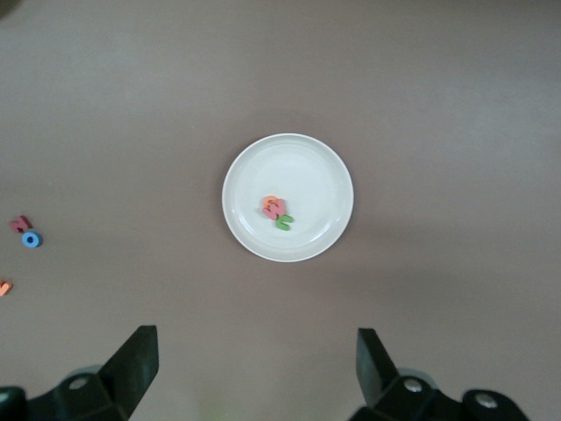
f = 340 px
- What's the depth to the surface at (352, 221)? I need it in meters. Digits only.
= 0.548
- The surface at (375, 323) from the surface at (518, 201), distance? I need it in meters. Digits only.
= 0.309
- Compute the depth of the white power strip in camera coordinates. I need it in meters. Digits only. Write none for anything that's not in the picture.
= none
